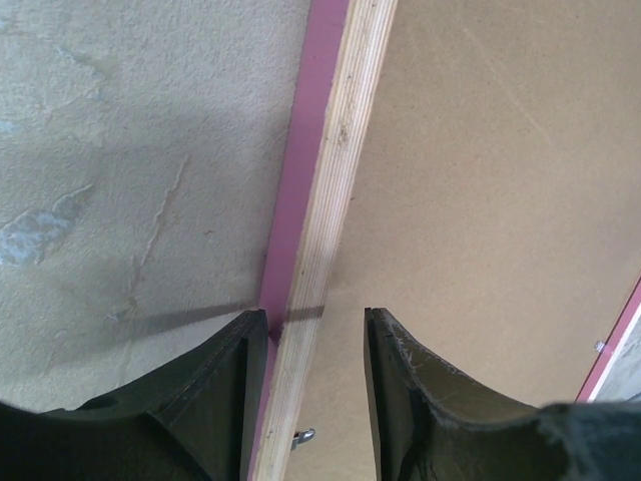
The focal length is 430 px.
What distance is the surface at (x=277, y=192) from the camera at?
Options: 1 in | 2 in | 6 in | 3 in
6 in
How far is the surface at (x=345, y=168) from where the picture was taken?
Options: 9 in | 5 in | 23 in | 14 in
5 in
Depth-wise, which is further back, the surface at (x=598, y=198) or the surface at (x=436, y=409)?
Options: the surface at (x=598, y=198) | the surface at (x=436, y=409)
the surface at (x=598, y=198)
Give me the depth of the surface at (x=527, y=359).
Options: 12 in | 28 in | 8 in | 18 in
12 in
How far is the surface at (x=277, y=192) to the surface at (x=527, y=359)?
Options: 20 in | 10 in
10 in
